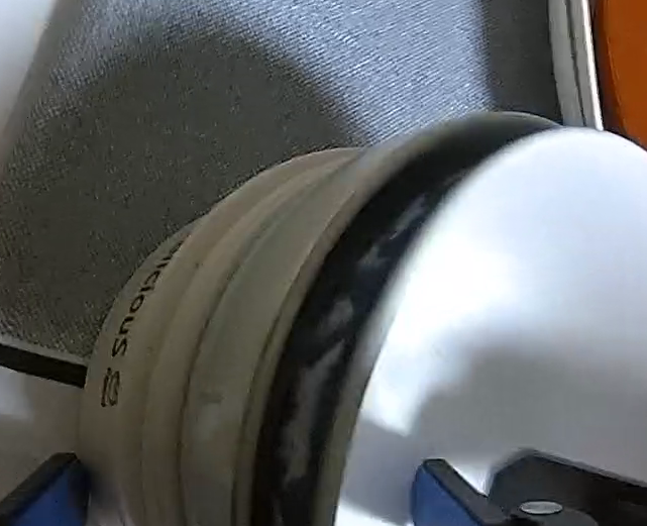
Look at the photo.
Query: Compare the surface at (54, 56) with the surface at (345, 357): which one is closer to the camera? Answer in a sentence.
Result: It looks like the surface at (345, 357) is nearer.
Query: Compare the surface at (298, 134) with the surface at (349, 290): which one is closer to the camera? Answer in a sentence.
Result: It looks like the surface at (349, 290) is nearer.
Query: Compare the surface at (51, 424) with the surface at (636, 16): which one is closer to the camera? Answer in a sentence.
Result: It looks like the surface at (51, 424) is nearer.
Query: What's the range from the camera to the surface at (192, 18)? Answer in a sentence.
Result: It's about 18.1 centimetres away.
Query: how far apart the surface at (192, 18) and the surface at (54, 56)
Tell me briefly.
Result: Looks like 3.6 centimetres.
